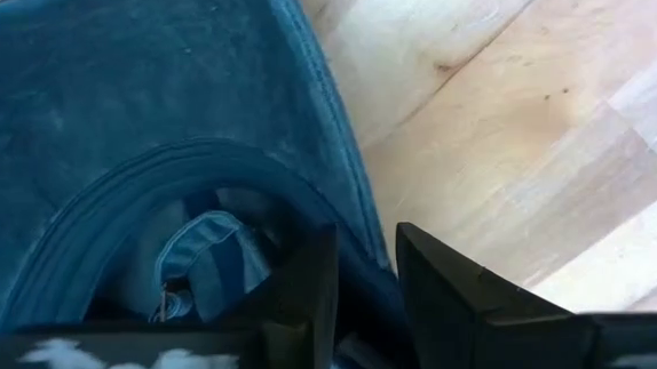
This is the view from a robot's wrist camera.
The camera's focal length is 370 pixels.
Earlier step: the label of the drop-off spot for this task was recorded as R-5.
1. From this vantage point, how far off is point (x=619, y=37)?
4.8 inches
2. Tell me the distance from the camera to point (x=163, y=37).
5.8 inches
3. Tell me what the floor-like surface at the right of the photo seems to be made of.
Light wood or wood-look planks
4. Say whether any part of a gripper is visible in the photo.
Yes, dark gripper fingers are visible along the bottom edge.
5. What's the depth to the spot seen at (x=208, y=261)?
6.8 inches
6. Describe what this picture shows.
A close view from above of a blue fabric item with a rounded opening and a looped strap, lying on a pale wood-look surface, with dark gripper fingers at the bottom edge.
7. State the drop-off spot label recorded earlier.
The drop-off spot label recorded earlier was R-5.
